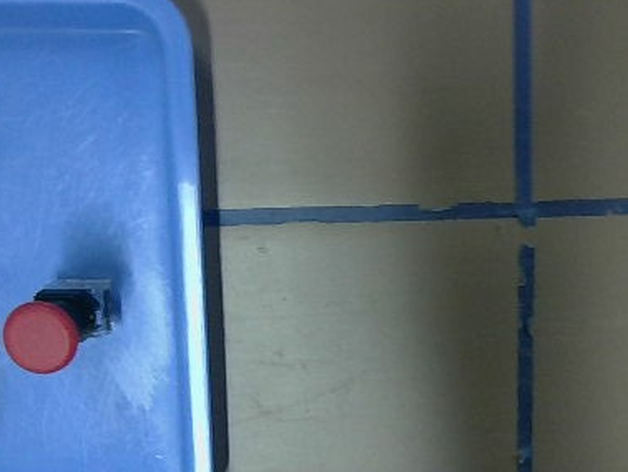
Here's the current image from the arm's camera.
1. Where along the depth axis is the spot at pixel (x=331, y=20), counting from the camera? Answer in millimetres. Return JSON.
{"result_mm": 439}
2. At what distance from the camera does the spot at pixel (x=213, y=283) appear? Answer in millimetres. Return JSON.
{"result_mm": 468}
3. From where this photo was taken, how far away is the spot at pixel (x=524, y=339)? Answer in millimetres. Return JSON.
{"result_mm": 466}
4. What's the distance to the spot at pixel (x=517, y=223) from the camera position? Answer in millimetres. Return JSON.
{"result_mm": 454}
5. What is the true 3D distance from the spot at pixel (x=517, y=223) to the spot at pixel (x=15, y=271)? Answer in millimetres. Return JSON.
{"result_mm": 301}
